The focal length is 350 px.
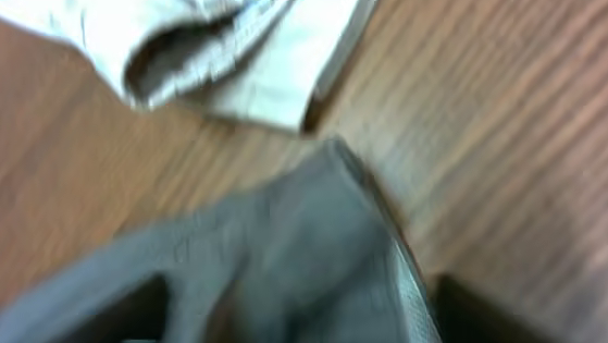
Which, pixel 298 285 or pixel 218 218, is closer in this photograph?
pixel 298 285

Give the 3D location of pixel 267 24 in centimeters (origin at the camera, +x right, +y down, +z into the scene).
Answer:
(-1.7, -6.9, 16.3)

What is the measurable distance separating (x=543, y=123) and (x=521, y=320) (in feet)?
0.275

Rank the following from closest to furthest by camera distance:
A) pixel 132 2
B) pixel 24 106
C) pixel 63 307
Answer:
pixel 132 2 < pixel 63 307 < pixel 24 106

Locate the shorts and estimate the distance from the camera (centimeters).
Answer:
[282,260], 17.4 centimeters

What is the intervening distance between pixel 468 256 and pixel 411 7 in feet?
0.403

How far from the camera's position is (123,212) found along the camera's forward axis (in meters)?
0.215

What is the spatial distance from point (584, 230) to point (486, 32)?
9.6 cm

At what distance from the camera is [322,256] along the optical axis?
0.167 metres

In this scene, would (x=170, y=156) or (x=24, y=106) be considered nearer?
(x=170, y=156)

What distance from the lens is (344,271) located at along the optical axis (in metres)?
0.165

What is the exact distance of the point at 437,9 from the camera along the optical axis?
171 mm

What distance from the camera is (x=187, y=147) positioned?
206mm

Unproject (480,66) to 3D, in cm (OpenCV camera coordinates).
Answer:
(8.2, -4.9, 16.3)

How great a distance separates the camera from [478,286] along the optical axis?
0.504 ft

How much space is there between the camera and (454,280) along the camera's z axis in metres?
0.157

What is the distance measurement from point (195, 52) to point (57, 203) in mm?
157

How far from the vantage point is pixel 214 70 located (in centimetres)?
16.0
